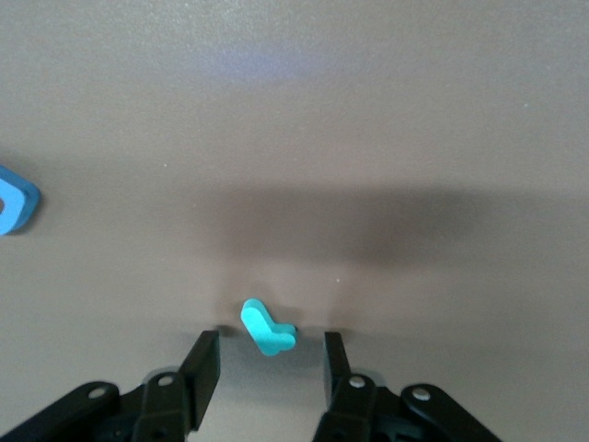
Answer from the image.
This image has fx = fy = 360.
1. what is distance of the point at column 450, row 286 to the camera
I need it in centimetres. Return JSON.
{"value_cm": 15.0}
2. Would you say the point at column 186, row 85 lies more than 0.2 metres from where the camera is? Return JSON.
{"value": false}
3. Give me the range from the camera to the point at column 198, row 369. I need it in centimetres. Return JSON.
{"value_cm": 12.7}
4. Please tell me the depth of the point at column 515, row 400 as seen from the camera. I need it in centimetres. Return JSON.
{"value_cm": 16.6}
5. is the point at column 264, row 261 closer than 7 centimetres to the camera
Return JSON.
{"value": false}
